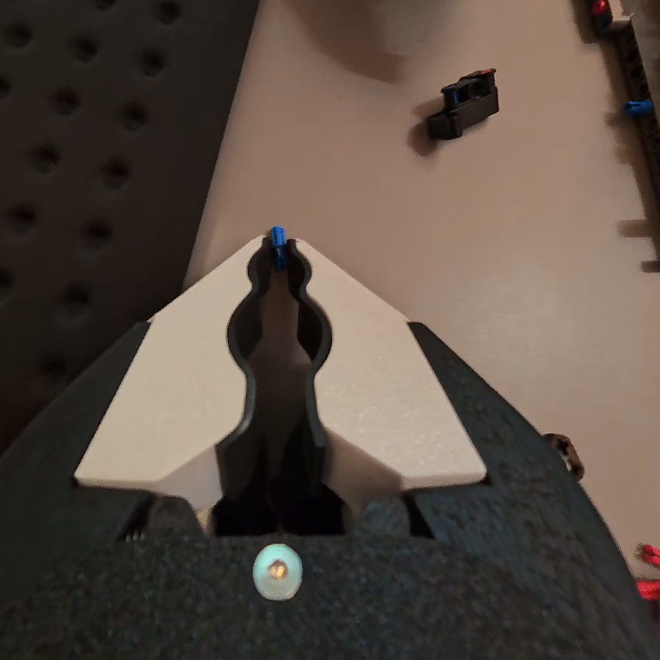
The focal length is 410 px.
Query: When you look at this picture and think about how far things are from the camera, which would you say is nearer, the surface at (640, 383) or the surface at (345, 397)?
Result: the surface at (345, 397)
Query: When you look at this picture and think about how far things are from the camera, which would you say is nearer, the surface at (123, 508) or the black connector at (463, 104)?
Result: the surface at (123, 508)
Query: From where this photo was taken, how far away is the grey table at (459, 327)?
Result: 15.8cm
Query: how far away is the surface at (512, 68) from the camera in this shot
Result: 17.5cm
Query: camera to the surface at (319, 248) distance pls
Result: 15.3cm
